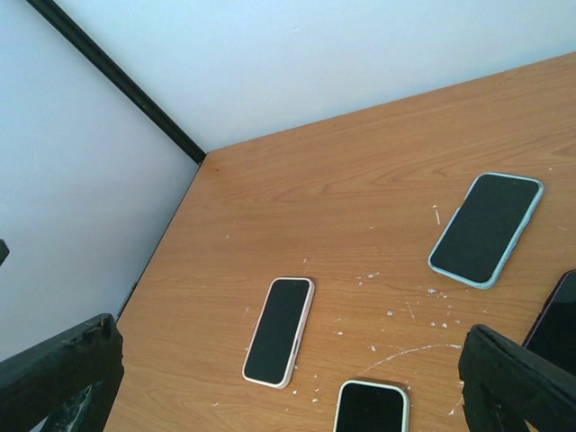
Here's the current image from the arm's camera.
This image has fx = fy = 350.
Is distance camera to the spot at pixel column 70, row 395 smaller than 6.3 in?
yes
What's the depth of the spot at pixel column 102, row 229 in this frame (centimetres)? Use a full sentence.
The distance from the camera to the spot at pixel column 102, row 229 is 79.3 cm.
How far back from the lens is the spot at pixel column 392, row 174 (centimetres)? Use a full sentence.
The camera sees the spot at pixel column 392, row 174 at a depth of 55.8 cm.
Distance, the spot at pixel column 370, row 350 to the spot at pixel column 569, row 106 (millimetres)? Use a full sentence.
Between the spot at pixel column 370, row 350 and the spot at pixel column 569, row 106, the distance is 413 mm.
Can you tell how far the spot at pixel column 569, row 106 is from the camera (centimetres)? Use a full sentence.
The camera sees the spot at pixel column 569, row 106 at a depth of 46.2 cm.
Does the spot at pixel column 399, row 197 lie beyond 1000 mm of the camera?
no
